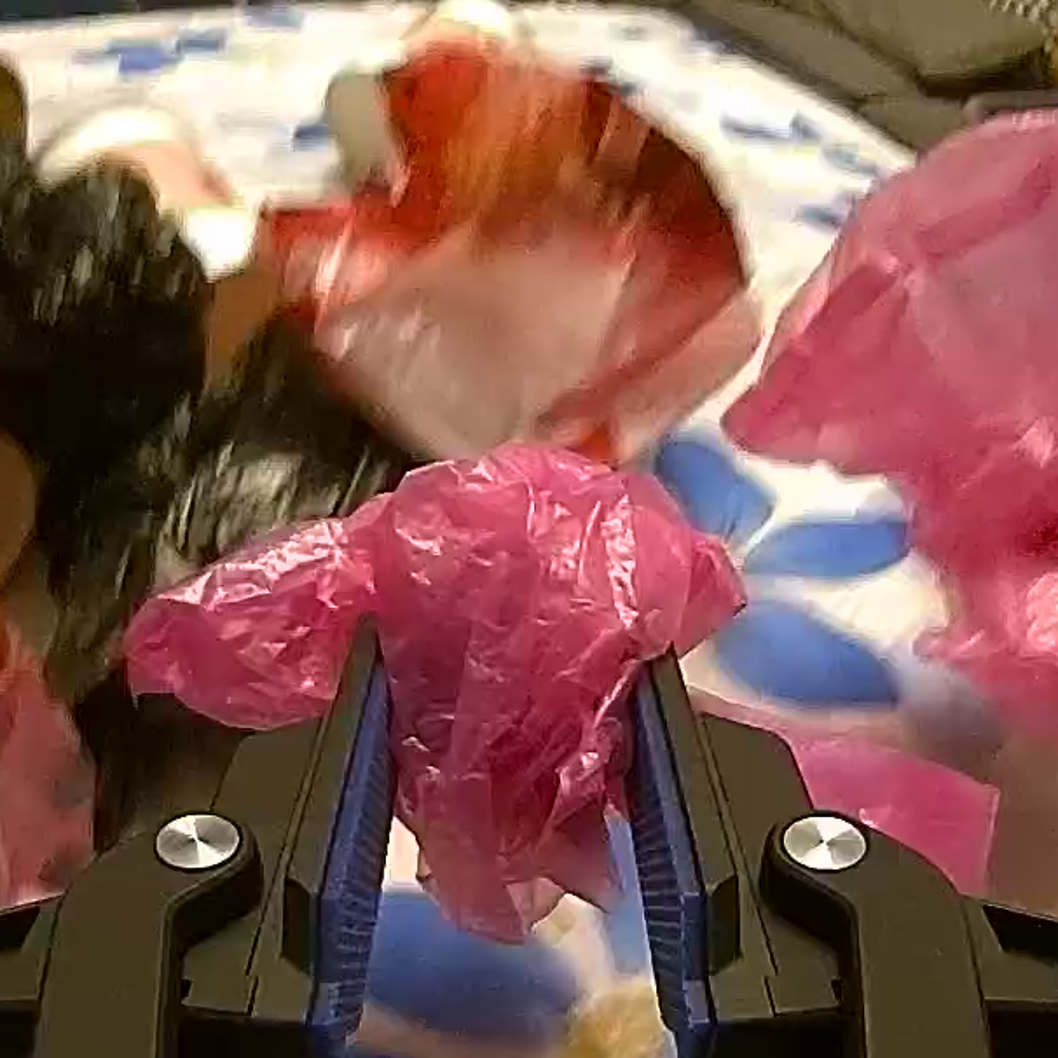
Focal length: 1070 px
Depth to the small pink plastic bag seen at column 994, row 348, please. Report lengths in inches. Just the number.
7.1

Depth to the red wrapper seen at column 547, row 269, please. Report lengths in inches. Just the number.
8.9

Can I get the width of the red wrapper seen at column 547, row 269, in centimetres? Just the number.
8.5

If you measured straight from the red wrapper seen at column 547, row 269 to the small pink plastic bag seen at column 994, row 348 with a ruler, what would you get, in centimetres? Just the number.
9.4

